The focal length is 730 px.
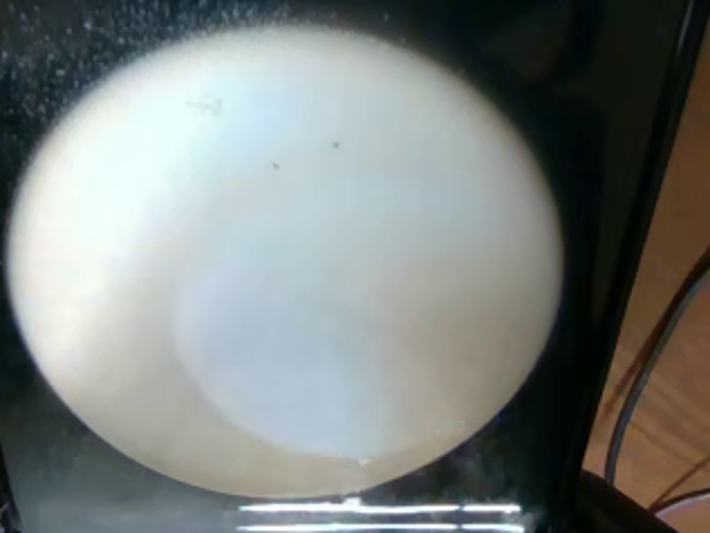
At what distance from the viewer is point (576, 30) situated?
0.214 feet

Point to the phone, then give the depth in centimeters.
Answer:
[283,274], 7.4 centimeters

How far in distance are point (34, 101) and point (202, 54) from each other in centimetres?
1.6

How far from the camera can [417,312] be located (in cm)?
7.7

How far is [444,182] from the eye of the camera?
71 mm

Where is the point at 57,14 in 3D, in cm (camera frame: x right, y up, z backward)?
(-2.6, 2.2, -6.0)

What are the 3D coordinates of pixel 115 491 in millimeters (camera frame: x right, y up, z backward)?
(-29, -27, -86)

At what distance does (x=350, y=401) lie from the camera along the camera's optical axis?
0.082 meters

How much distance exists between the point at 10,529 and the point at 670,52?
0.297 ft

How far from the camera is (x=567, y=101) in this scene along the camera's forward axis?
0.225 feet

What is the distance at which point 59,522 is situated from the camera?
0.088 meters

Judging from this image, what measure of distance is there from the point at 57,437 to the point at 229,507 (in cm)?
2.2

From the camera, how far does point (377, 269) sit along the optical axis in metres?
0.074

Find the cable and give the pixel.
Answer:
(677, 307)

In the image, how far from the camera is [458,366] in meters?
0.081

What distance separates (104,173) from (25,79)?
0.035ft
